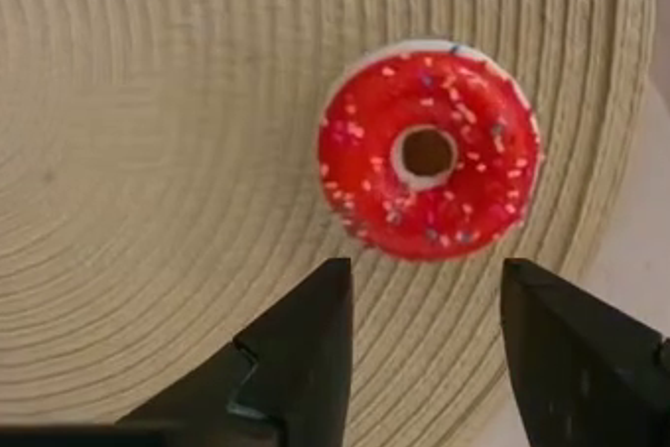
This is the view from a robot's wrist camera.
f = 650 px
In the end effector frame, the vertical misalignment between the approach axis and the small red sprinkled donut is 17mm up.
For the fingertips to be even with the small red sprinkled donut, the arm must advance 35mm.
